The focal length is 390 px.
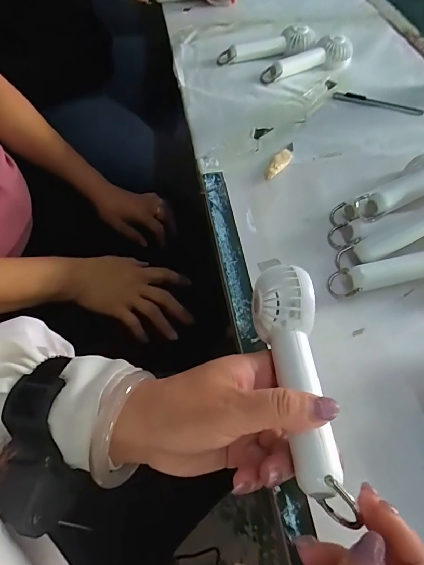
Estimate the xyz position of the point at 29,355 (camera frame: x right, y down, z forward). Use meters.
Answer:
(-0.124, 0.050, 0.264)

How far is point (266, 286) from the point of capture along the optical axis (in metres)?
0.267

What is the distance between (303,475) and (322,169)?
36.7cm

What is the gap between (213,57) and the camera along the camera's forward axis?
61.2 centimetres

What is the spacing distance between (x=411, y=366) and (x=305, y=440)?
0.563 ft

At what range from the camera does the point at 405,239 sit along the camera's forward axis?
0.373 meters

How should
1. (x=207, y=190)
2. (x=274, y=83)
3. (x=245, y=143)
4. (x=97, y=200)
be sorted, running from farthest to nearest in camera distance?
(x=97, y=200) > (x=274, y=83) > (x=245, y=143) > (x=207, y=190)

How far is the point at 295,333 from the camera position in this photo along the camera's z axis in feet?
0.826

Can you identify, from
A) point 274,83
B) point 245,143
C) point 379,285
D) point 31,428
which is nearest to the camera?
point 31,428

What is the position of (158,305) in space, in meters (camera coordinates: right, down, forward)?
(-0.071, 0.031, 0.511)

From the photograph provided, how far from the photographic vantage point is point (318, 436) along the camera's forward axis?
0.682ft

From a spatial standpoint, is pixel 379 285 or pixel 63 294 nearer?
pixel 379 285

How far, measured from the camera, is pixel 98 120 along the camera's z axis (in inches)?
32.04

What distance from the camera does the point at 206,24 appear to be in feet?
2.221

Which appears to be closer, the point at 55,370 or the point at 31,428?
the point at 31,428

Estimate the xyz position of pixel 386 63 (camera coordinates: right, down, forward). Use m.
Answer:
(0.286, -0.360, 0.634)

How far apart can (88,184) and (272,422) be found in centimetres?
53.8

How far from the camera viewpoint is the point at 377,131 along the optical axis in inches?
20.30

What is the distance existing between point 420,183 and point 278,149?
0.172 meters

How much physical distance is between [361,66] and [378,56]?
54 millimetres

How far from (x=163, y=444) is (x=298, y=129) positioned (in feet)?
1.455

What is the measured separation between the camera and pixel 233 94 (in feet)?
1.806

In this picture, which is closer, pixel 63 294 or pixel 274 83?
pixel 63 294
